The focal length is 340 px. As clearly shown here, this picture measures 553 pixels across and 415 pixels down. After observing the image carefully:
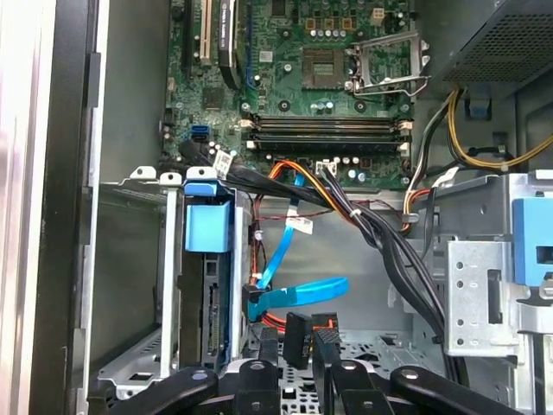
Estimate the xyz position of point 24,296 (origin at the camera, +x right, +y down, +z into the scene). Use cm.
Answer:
(-26.3, 8.9, 35.7)

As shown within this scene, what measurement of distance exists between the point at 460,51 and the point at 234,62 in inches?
6.94

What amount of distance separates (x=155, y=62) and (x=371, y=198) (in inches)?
9.54

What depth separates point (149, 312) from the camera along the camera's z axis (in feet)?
1.041

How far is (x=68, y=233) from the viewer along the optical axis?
179 millimetres

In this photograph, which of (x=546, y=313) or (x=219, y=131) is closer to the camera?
(x=546, y=313)

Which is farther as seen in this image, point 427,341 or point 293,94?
point 293,94

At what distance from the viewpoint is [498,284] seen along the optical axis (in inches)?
7.08

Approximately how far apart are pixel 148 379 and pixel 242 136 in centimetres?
21.3

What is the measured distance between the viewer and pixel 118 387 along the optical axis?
0.615ft

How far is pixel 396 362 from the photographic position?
274mm

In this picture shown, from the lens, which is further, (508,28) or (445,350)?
(508,28)

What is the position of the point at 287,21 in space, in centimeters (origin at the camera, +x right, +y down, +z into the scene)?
(1.3, -19.3, 34.5)

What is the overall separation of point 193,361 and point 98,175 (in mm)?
116

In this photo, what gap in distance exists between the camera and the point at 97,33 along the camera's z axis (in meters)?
0.191

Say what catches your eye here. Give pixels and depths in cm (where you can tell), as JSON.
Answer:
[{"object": "black cable connector", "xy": [298, 330]}, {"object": "disk", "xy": [208, 290], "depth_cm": 19.5}, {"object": "blue flat cable", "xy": [298, 293]}]

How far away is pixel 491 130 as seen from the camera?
340mm

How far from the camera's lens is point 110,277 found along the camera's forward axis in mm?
246
